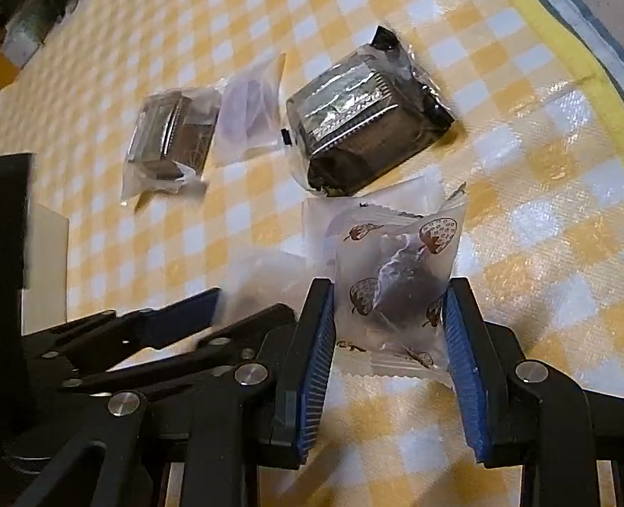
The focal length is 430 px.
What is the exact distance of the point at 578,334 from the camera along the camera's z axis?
14.8cm

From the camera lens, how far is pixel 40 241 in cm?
34.2

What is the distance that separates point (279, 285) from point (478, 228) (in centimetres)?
10.9

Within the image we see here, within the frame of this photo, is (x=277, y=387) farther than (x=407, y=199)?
No

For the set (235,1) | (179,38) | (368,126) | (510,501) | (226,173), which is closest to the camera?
(510,501)

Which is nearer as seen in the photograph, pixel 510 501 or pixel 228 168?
pixel 510 501

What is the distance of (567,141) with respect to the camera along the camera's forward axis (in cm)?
16.5

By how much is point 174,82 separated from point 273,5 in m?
0.112

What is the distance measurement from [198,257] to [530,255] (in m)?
0.203

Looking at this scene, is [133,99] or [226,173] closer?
[226,173]

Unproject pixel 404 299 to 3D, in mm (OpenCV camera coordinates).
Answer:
(26, 13, 122)

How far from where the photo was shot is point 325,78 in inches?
8.75

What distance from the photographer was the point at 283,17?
0.967ft

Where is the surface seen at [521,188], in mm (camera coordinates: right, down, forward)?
(93, -28, 174)

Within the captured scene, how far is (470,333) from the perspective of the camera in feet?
0.299

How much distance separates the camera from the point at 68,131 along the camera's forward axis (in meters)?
0.432

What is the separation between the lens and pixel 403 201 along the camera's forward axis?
0.201 metres

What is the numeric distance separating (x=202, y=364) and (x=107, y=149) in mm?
320

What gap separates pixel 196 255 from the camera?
0.928 feet

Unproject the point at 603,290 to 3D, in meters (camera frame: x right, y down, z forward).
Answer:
(0.117, 0.020, 0.147)

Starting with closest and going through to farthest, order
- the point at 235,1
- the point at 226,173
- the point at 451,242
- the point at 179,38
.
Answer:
the point at 451,242
the point at 226,173
the point at 235,1
the point at 179,38

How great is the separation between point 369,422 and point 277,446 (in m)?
0.129

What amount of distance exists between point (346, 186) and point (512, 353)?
0.492 feet
